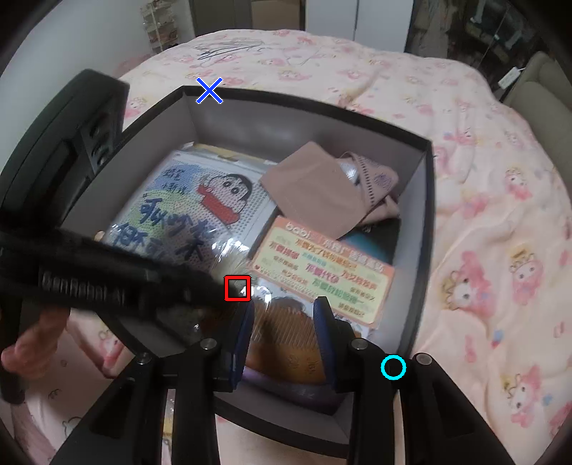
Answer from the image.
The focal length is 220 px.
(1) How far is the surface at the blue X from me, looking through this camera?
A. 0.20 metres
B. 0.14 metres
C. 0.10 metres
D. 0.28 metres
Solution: A
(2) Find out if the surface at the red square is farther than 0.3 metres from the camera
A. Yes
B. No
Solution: B
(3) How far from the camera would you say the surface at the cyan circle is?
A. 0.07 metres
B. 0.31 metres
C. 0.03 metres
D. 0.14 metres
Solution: A
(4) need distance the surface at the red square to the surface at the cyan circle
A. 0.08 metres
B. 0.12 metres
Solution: B
